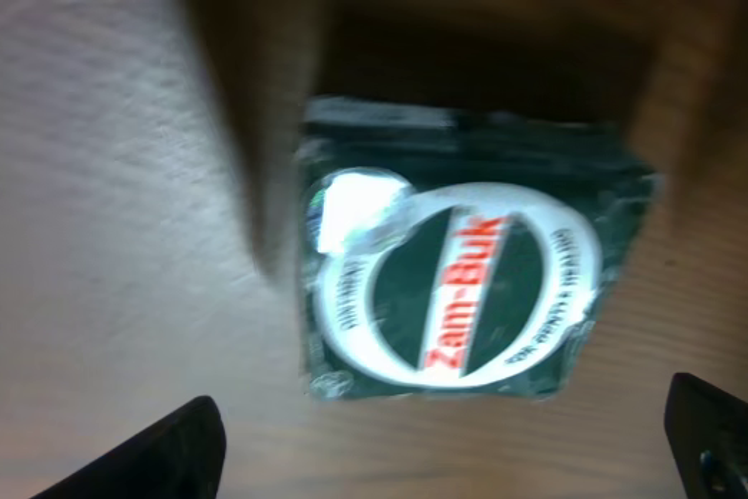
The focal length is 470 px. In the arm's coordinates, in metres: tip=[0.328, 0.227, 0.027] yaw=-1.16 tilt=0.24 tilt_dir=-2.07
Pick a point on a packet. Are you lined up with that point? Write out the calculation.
Packet: at (457, 293)
Going straight down, the gripper lands at: (424, 389)
Gap right in the image ≈ 0.007 m
Gap up in the image ≈ 0.028 m
Image right, in the arm's axes = (cos(yaw), sin(yaw)) = (cos(-1.16), sin(-1.16)) = (0.399, -0.917)
Image up, in the arm's axes = (-sin(yaw), cos(yaw)) = (0.917, 0.399)
Move = gap right × image right + gap up × image up = 0.007 × (0.399, -0.917) + 0.028 × (0.917, 0.399) = (0.028, 0.005) m
New position = tip + move = (0.328, 0.227) + (0.028, 0.005) = (0.356, 0.232) m
Distance to move = √(0.028² + 0.005²) = 0.028 m
Lined up (within 0.02 m)? 0.028 ≥ 0.02, so no
